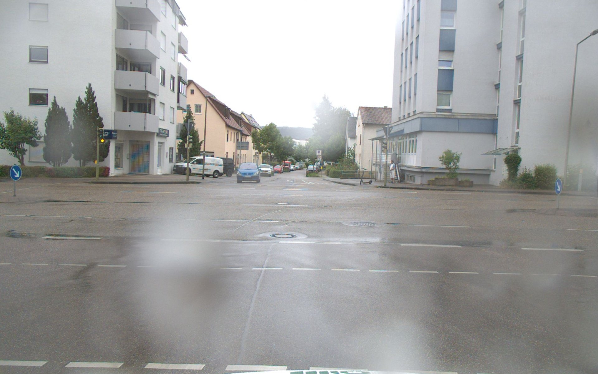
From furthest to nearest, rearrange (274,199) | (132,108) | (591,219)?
(132,108) → (274,199) → (591,219)

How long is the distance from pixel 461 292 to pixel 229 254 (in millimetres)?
5037

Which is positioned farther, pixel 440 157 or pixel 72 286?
pixel 440 157

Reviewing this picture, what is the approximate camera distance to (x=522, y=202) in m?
23.2

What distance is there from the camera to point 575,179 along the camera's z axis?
29646 mm

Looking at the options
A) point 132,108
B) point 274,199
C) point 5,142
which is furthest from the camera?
point 132,108

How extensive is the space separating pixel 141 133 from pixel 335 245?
3109 centimetres

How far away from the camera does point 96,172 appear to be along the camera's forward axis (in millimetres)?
33114

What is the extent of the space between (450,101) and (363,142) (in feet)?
122

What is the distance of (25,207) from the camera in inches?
719

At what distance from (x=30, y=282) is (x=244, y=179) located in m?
30.6

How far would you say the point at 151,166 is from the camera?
39583 mm

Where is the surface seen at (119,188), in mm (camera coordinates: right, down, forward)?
(-9618, 242, 26261)

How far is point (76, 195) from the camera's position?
2278 centimetres

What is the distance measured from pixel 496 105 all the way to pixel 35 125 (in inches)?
1258

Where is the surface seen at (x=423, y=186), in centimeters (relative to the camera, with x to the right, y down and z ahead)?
(769, 17, 3241)

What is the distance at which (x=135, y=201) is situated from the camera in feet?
68.7

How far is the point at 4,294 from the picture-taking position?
22.8ft

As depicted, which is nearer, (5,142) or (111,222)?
(111,222)

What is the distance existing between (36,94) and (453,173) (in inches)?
1133

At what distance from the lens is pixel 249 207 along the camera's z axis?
1928cm

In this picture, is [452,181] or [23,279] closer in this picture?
[23,279]

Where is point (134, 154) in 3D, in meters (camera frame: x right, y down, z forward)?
(-13.33, -2.20, 39.50)
